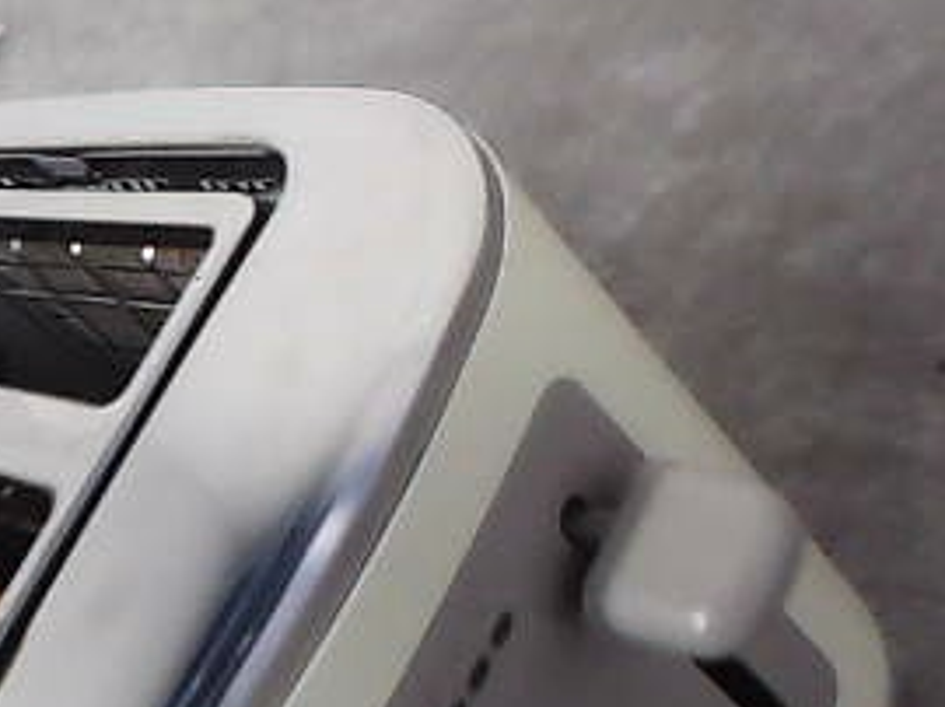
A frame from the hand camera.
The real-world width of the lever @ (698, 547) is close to 0.033 m.
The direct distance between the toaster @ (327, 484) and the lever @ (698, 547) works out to 0.056 m.
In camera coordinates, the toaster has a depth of 0.214 m.
